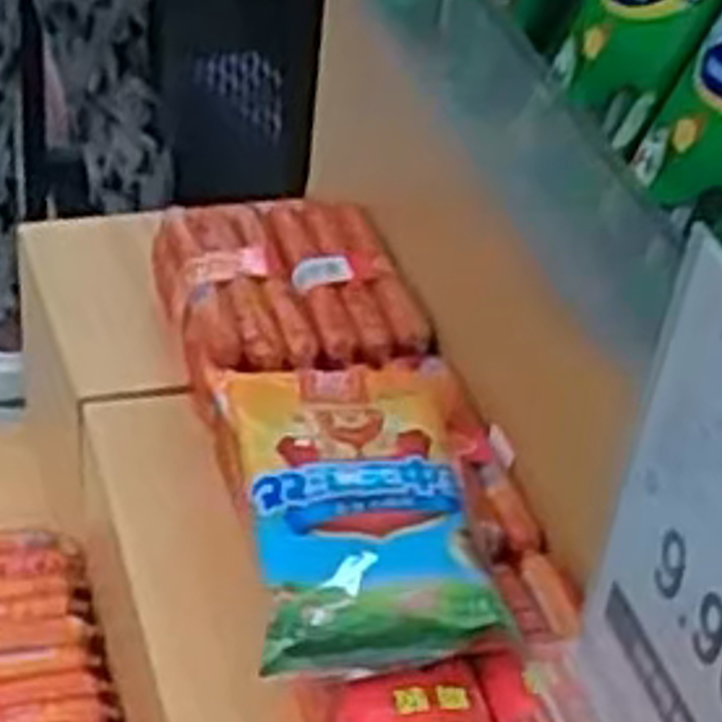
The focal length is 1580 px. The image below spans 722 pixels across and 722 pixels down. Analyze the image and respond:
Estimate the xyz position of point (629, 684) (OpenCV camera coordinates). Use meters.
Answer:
(0.111, 0.133, 0.642)

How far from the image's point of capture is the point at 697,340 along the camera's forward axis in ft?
1.903

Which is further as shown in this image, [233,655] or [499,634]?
[233,655]

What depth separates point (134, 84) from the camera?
99.65 inches

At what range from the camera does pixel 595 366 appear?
1091 millimetres

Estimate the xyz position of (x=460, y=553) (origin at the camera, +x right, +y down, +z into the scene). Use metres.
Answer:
(0.045, 0.087, 0.709)

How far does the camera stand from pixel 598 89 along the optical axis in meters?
0.764

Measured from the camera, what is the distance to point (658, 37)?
73.5 cm

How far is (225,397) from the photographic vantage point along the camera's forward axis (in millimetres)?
828

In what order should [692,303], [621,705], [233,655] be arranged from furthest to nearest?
[233,655], [621,705], [692,303]

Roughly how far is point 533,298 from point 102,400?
290 mm

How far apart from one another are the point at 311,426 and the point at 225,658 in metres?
0.123

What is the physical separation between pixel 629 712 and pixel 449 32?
17.47 inches

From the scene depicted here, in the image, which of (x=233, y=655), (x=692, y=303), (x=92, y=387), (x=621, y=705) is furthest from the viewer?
(x=92, y=387)

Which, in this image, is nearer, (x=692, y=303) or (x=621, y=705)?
(x=692, y=303)

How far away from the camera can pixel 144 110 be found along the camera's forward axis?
2.481m

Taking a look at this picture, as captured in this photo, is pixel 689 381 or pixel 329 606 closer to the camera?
pixel 689 381

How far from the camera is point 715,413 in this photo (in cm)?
57.1

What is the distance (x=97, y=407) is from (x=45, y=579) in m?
0.120

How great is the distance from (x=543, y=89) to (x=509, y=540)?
0.221 m

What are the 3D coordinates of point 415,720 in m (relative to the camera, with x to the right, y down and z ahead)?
(0.023, 0.154, 0.667)

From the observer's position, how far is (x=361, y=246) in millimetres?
1007
